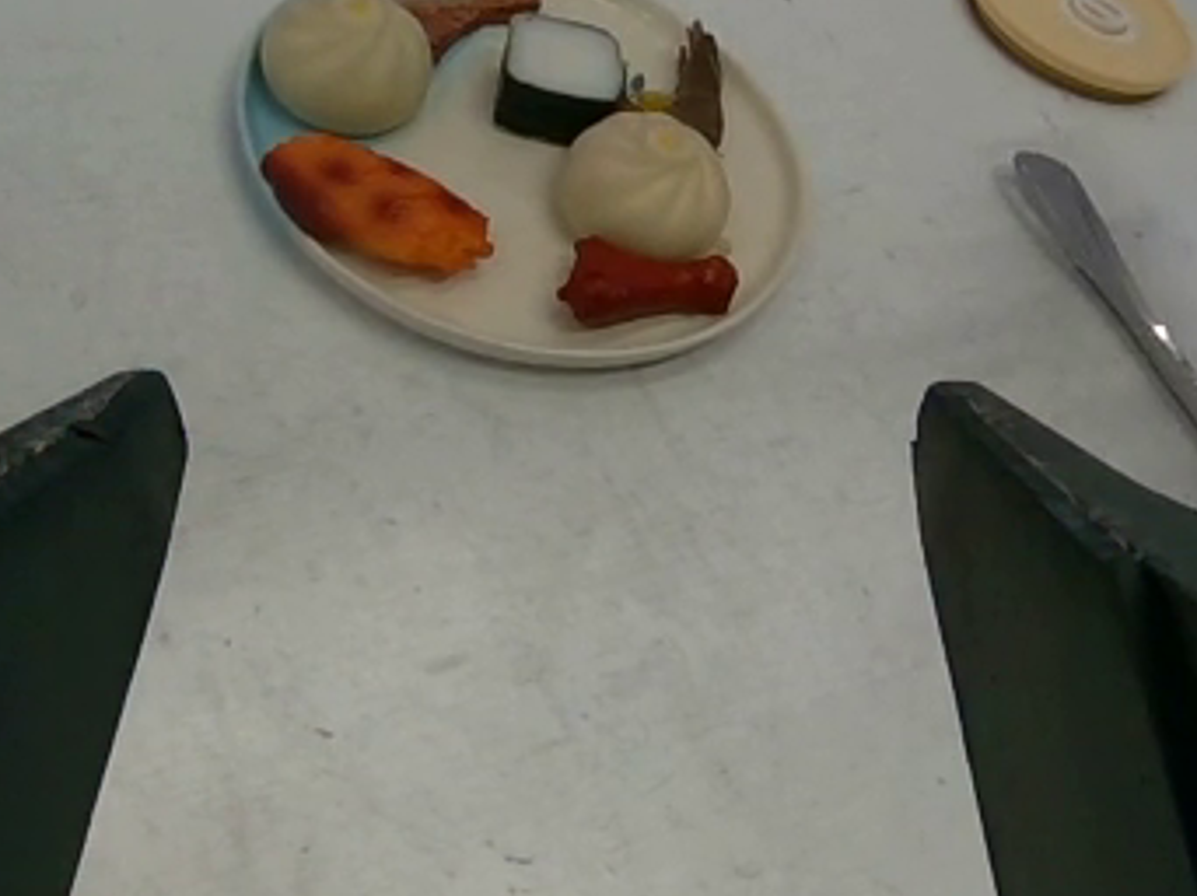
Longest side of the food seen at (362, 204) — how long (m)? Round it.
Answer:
0.08 m
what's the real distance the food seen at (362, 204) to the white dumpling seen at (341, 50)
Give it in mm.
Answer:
61 mm
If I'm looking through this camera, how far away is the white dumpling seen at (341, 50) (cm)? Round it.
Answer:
46 cm
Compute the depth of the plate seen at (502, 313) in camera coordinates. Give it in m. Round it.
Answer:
0.44 m
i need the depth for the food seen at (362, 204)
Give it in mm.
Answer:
431 mm
